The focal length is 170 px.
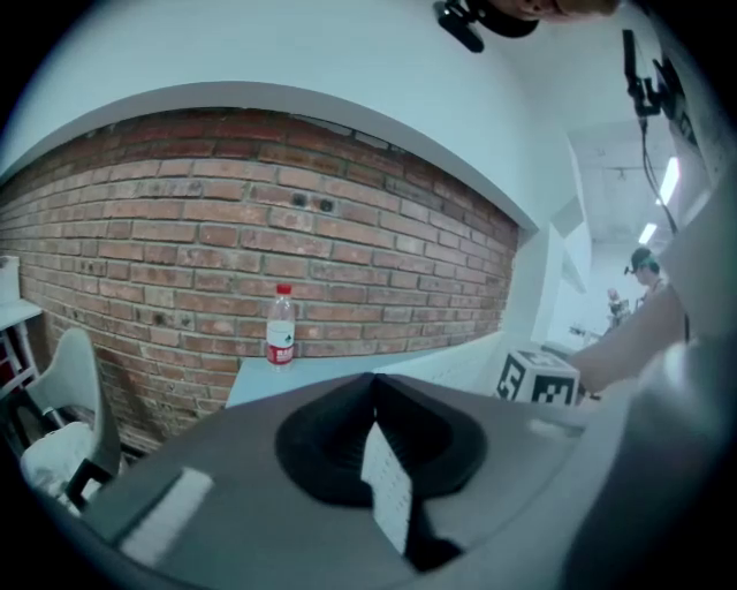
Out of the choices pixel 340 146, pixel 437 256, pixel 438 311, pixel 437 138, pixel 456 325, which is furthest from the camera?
pixel 456 325

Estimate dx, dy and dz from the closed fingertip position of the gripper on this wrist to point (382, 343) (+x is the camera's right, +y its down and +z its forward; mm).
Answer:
(36, 133, 474)

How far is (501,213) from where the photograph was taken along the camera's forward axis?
0.730 meters

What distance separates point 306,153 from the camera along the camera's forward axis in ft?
1.254

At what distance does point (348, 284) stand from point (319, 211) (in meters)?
0.216

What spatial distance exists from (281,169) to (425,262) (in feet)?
1.719

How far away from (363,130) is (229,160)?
0.362 metres

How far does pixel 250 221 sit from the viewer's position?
36.9 centimetres

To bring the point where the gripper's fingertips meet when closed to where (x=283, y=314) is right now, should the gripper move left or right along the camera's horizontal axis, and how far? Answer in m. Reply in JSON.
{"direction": "left", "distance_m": 0.206}

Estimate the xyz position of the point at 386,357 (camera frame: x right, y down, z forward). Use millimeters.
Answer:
(55, 233, 573)

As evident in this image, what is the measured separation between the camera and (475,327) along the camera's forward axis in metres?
0.788

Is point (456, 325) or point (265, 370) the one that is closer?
point (265, 370)

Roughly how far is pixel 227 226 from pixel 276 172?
0.612ft

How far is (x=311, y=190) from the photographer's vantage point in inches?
16.17

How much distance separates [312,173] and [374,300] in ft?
1.335

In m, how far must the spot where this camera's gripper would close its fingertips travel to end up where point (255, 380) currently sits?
0.410

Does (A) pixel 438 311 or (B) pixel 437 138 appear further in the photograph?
(A) pixel 438 311

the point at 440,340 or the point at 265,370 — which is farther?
the point at 440,340

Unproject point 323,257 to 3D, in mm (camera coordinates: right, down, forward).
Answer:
(-128, -88, 457)

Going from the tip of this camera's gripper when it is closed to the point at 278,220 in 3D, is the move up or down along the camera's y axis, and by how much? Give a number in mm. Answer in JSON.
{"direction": "up", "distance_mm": 230}

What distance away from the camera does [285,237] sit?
0.410 m

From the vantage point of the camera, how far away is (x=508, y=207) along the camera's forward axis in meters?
0.615

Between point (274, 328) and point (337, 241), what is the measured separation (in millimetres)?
278

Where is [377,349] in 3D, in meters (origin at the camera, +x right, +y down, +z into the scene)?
(0.024, 0.206, 0.579)

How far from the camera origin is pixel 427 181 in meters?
0.535

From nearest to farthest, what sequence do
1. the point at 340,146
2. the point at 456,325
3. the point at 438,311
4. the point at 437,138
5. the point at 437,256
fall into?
the point at 437,138
the point at 340,146
the point at 437,256
the point at 438,311
the point at 456,325

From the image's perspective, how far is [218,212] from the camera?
331 mm
